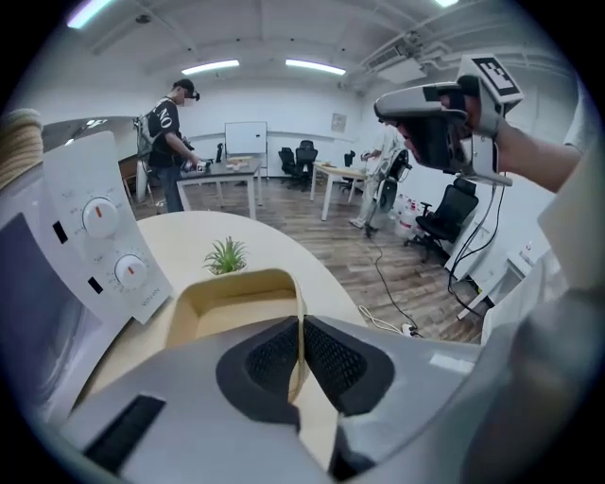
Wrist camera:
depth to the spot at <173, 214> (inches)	18.3
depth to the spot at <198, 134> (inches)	123.0
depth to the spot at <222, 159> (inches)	147.4
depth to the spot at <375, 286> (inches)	48.6
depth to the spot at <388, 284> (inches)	49.9
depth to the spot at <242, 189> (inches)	131.2
